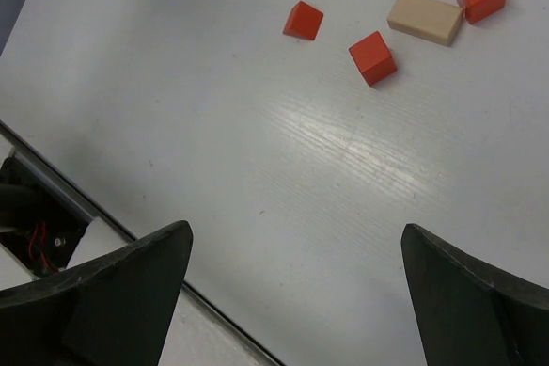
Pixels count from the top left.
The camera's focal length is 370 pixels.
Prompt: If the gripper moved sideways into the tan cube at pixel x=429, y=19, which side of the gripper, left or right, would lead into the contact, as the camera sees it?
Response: right

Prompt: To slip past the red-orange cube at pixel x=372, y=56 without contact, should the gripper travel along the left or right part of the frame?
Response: left

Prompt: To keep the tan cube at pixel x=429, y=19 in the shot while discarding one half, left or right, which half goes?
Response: left

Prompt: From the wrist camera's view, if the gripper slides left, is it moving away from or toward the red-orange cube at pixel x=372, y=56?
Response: away from

